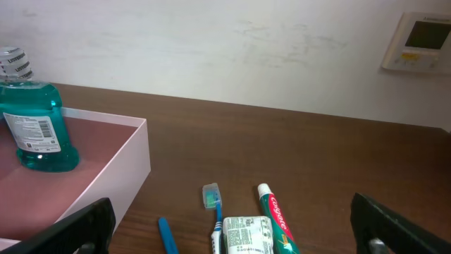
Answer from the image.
[request] State the lateral offset of the blue mouthwash bottle at (30, 99) with respect to the gripper tips. (in centimeters) Just the number. Count right as positive.
[reply] -23.6
[request] State the lateral offset of the red-and-green toothpaste tube at (276, 217) with respect to the gripper tips. (in centimeters) Just the number. Positive means right.
[reply] 6.4
[request] Is it an upward or downward move in the gripper's image to point at the red-and-green toothpaste tube at (276, 217)?
[reply] down
